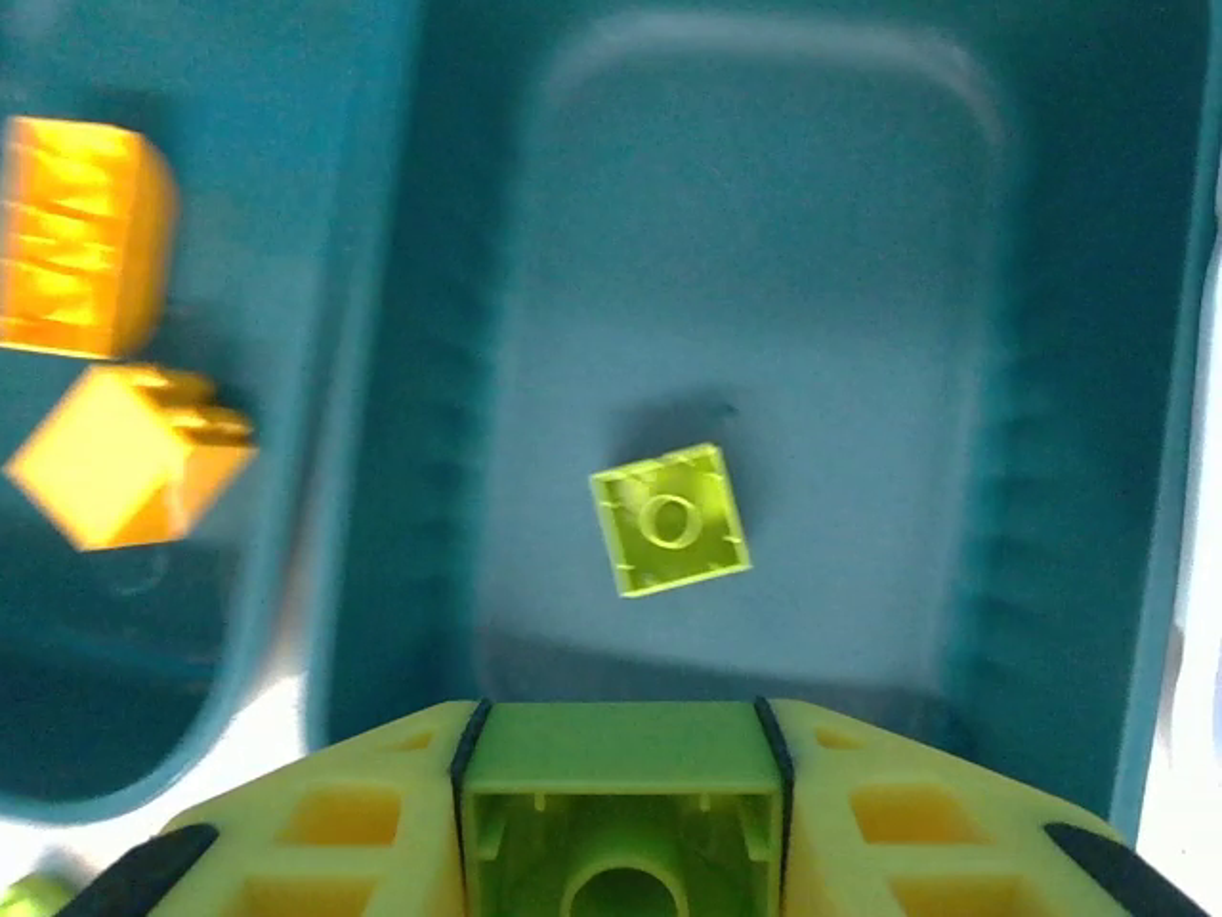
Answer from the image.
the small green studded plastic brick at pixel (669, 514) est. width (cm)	3.3
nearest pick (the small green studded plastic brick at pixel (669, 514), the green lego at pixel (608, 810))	green lego
